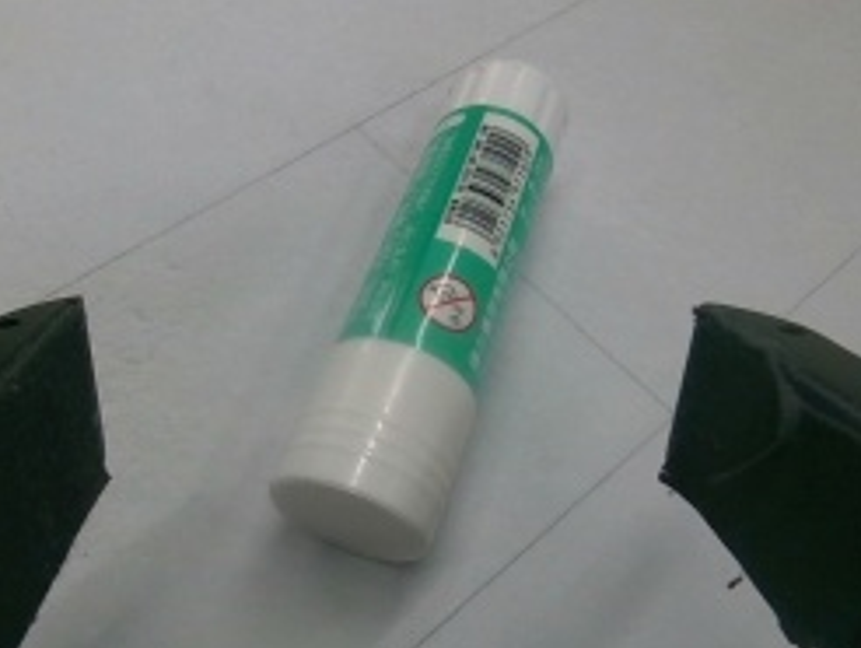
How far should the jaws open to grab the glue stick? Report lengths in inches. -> 0.9 inches.
